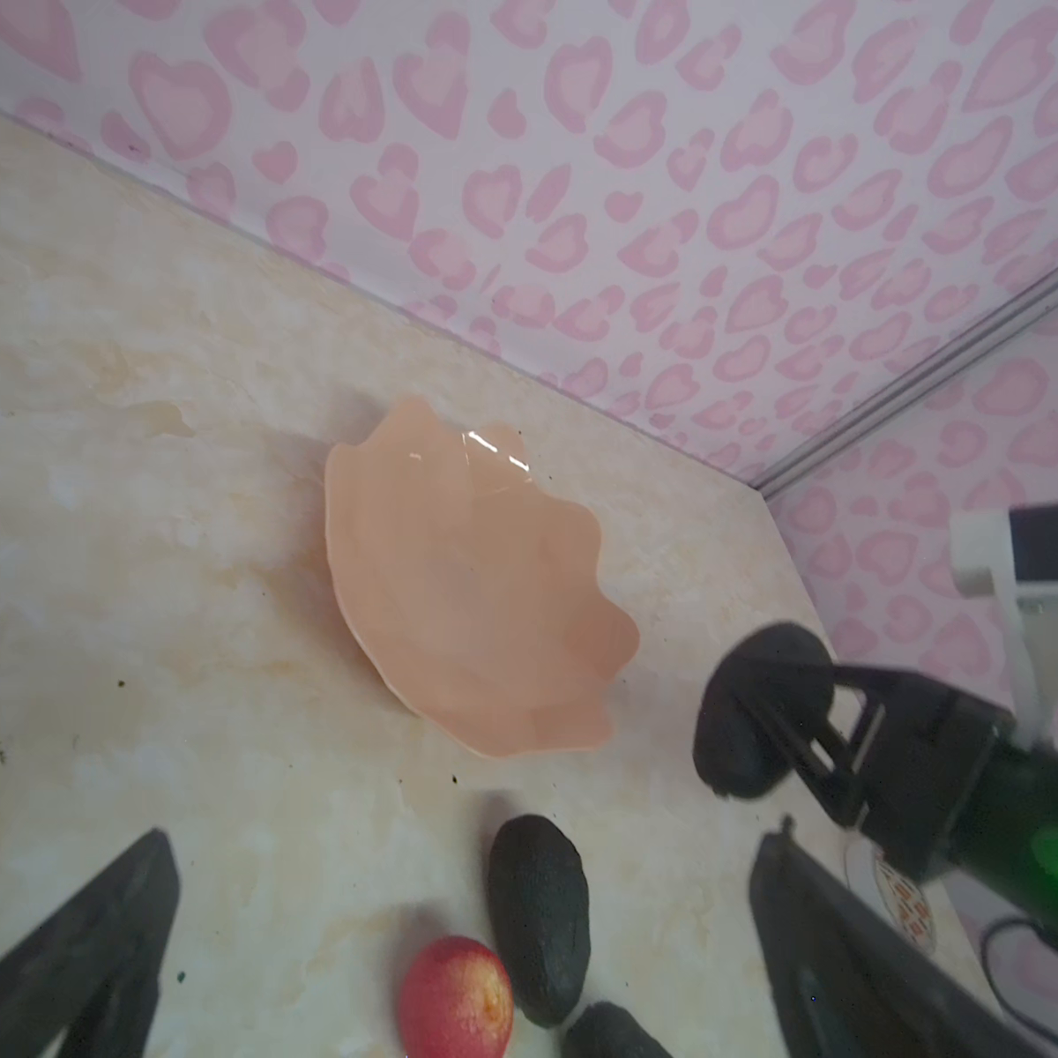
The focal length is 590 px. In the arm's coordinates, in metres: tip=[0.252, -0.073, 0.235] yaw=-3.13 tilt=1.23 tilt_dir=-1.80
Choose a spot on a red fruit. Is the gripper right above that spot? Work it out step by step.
Red fruit: pixel (454, 997)
Where the gripper would land: (139, 984)
Offset right in the picture ≈ 0.124 m
Offset up in the picture ≈ -0.003 m
Picture right, in the arm's axes = (cos(yaw), sin(yaw)) = (cos(-3.13), sin(-3.13)) = (-1.000, -0.012)
Picture up, in the arm's axes = (-sin(yaw), cos(yaw)) = (0.012, -1.000)
Move = offset right × picture right + offset up × picture up = 0.124 × (-1.000, -0.012) + (-0.003) × (0.012, -1.000) = (-0.124, 0.002) m
Goal = tip + move = (0.252, -0.073) + (-0.124, 0.002) = (0.128, -0.071) m
Distance to move = √((-0.124)² + 0.002²) = 0.124 m
Lined up (within 0.02 m)? 0.124 ≥ 0.02, so no
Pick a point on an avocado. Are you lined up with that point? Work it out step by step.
Avocado: pixel (536, 879)
Where the gripper would land: (139, 984)
Offset right in the picture ≈ 0.176 m
Offset up in the picture ≈ 0.046 m
Picture right, in the arm's axes = (cos(yaw), sin(yaw)) = (cos(-3.13), sin(-3.13)) = (-1.000, -0.012)
Picture up, in the arm's axes = (-sin(yaw), cos(yaw)) = (0.012, -1.000)
Move = offset right × picture right + offset up × picture up = 0.176 × (-1.000, -0.012) + 0.046 × (0.012, -1.000) = (-0.175, -0.048) m
Goal = tip + move = (0.252, -0.073) + (-0.175, -0.048) = (0.077, -0.121) m
Distance to move = √((-0.175)² + (-0.048)²) = 0.181 m
Lined up (within 0.02 m)? 0.181 ≥ 0.02, so no
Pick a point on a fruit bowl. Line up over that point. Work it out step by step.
Fruit bowl: pixel (489, 629)
Where the gripper would land: (139, 984)
Offset right in the picture ≈ 0.175 m
Offset up in the picture ≈ 0.205 m
Picture right, in the arm's axes = (cos(yaw), sin(yaw)) = (cos(-3.13), sin(-3.13)) = (-1.000, -0.012)
Picture up, in the arm's axes = (-sin(yaw), cos(yaw)) = (0.012, -1.000)
Move = offset right × picture right + offset up × picture up = 0.175 × (-1.000, -0.012) + 0.205 × (0.012, -1.000) = (-0.173, -0.207) m
Goal = tip + move = (0.252, -0.073) + (-0.173, -0.207) = (0.079, -0.280) m
Distance to move = √((-0.173)² + (-0.207)²) = 0.270 m
Lined up before moving (within 0.02 m)? 0.270 ≥ 0.02, so no
